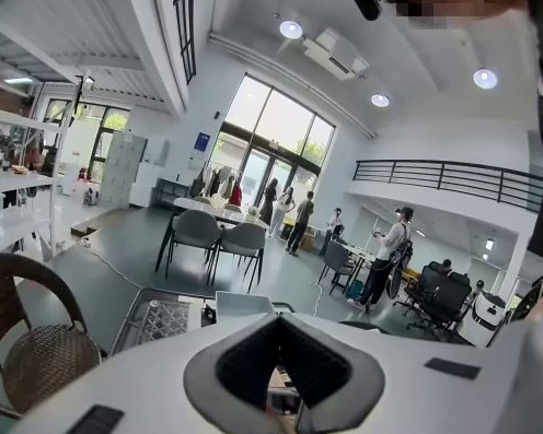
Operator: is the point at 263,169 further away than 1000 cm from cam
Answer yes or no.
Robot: No.
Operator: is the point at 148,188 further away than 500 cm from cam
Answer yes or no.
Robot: No.
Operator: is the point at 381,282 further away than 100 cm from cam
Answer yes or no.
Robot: Yes.
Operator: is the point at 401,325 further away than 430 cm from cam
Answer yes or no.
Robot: No.
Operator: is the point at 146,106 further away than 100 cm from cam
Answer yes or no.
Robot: Yes.
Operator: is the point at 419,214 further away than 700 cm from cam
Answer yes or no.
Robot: No.
